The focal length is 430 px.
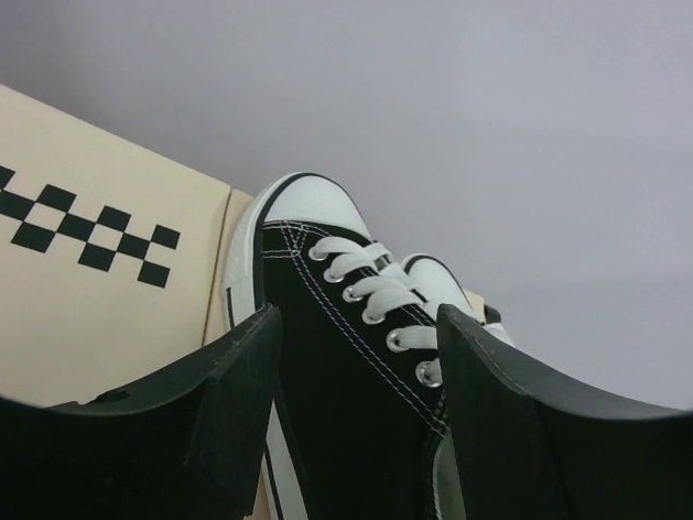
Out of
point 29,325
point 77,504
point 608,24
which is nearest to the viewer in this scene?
point 77,504

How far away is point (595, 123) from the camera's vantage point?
14.05 inches

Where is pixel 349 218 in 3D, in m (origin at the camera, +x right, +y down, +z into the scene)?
(0.002, -0.023, 0.240)

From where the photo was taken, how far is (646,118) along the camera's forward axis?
35.3 centimetres

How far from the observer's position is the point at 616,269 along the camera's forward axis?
478 millimetres

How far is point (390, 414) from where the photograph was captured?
0.151 meters

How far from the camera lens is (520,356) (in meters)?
0.096

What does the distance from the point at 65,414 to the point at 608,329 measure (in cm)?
64.1

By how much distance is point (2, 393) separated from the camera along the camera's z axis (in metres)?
0.147

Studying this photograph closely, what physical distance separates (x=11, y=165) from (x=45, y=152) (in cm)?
1.7

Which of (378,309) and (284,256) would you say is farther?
(284,256)

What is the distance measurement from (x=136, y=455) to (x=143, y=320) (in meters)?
0.143

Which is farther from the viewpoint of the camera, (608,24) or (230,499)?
(608,24)

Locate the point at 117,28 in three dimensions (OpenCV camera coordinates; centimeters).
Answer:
(-16.3, -16.5, 30.7)

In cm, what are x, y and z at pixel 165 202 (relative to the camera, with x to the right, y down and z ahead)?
(-9.7, -3.1, 23.1)

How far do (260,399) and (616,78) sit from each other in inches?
14.33

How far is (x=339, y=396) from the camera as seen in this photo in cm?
16.5

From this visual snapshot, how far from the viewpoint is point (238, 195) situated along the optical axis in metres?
0.267

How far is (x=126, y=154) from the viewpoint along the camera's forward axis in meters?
0.232

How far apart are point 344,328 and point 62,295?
115 mm

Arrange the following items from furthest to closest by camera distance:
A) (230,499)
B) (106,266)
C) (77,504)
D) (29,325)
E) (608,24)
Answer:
(608,24) > (106,266) > (29,325) > (230,499) > (77,504)

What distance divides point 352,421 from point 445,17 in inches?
11.02
